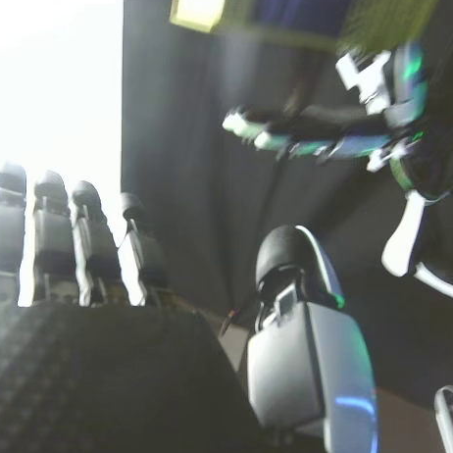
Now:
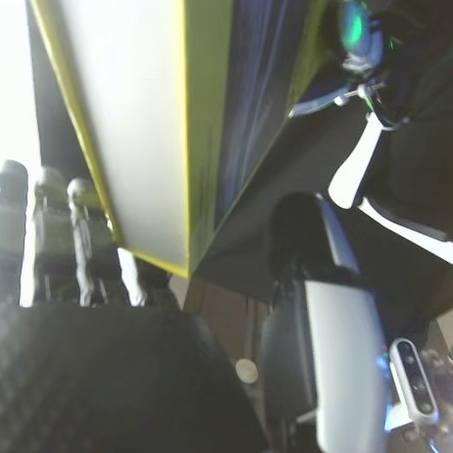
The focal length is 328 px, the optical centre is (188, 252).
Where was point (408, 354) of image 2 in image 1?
[451, 402]
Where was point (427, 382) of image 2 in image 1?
out of view
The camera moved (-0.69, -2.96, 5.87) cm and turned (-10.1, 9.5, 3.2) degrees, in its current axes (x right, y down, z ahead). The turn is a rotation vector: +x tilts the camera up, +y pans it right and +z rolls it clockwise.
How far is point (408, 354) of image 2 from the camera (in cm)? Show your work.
In image 1: (451, 402)
Lens distortion: too large to triangulate
Depth by eye ≈ 34.9 cm
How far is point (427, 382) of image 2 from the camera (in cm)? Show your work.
In image 1: out of view, so can't triangulate
Depth by eye ≈ 32.5 cm
